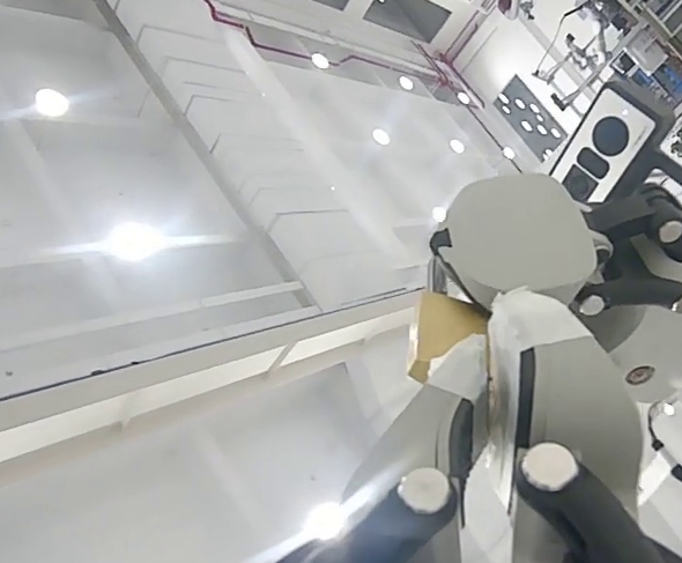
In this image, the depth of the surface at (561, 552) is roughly 7.3 centimetres.
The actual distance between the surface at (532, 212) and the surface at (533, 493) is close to 11.3 centimetres.
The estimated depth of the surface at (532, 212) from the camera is 17.0 centimetres.
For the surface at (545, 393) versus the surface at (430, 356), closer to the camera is the surface at (545, 393).
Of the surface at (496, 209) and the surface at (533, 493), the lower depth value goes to the surface at (533, 493).
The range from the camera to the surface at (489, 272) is 15.9 centimetres.
